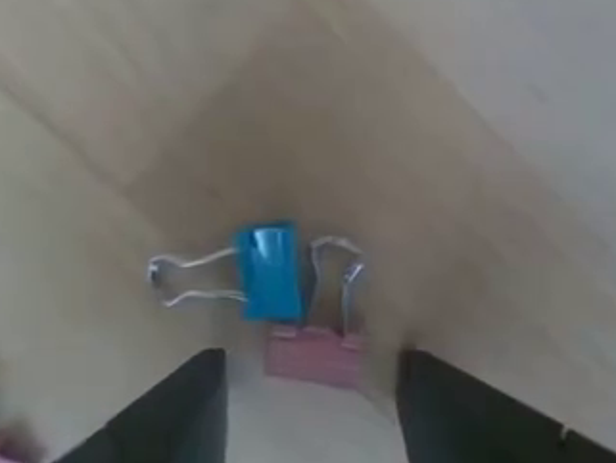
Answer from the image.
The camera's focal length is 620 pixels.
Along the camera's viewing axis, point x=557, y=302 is 10 cm out.
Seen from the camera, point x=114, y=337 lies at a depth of 10 cm.
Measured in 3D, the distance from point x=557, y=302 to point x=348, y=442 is 4 cm.
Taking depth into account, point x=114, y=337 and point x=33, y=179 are 3 cm apart.
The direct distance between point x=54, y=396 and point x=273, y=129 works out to 6 cm.
